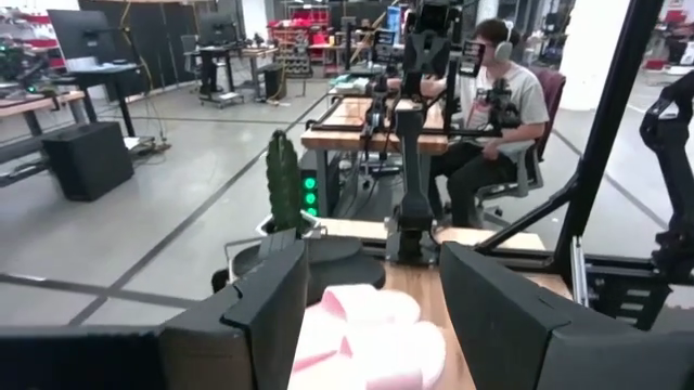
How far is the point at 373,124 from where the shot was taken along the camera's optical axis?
201.0 cm

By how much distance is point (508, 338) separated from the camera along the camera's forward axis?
70 mm

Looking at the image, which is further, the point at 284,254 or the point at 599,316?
the point at 284,254

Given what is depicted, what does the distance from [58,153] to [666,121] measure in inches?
157.00

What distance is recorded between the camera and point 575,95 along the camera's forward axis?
15.884ft

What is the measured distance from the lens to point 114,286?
220.9 centimetres

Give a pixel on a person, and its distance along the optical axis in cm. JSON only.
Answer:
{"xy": [510, 98], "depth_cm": 174.2}

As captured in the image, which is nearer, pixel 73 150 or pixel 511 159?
pixel 511 159

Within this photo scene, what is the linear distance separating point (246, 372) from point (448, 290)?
6.1 cm

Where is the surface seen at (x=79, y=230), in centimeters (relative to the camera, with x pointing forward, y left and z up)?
(282.2, 218.7, -25.9)

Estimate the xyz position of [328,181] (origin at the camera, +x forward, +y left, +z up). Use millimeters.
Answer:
(2394, 144, 115)

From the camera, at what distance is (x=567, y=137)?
4348mm

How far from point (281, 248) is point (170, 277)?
79.14 inches

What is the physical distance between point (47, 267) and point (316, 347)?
2.81 meters

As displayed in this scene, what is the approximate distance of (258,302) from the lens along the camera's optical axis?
0.07 m

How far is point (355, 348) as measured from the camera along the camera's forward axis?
1.384 feet

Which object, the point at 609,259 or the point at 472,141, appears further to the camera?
the point at 472,141

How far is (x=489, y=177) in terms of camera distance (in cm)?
192.8
